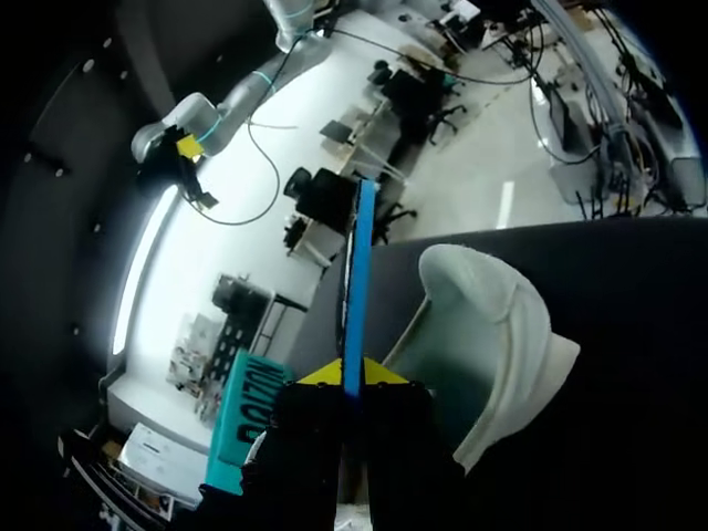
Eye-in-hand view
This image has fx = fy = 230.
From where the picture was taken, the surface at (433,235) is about 167.9 cm away.
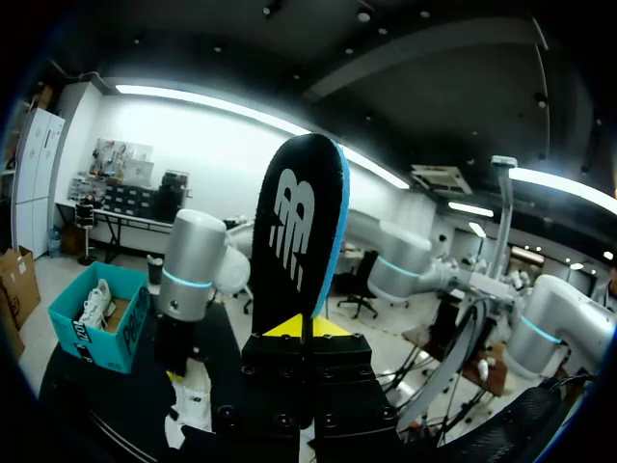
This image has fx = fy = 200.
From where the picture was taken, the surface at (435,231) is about 540.6 cm away.
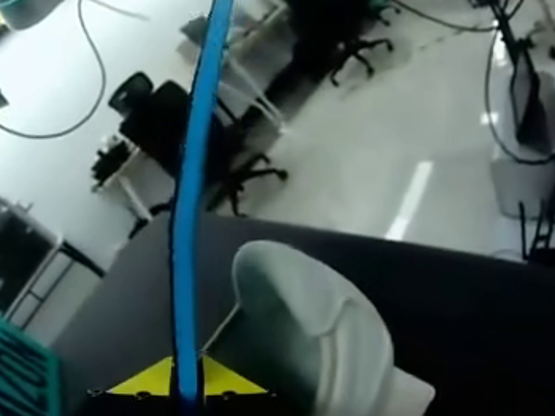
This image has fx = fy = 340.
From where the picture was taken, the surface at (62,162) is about 237.1 cm away.
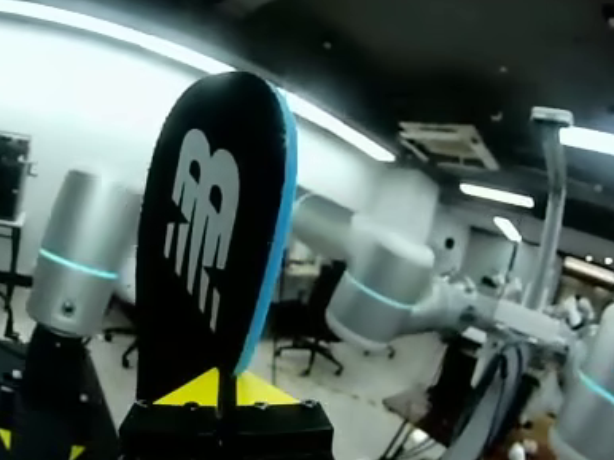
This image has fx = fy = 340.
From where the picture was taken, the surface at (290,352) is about 314.8 cm away.
